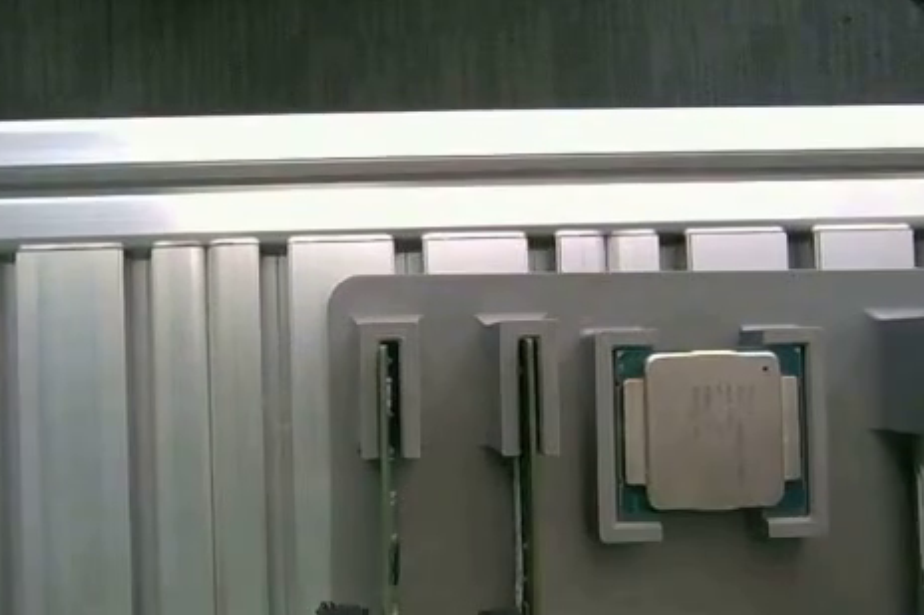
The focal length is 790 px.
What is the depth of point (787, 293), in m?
0.23
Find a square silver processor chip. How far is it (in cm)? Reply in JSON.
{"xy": [715, 450], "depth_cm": 21.2}
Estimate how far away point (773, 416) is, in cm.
21.3
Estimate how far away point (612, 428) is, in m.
0.21
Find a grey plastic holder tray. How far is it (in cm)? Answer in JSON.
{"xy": [759, 614], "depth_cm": 22.5}
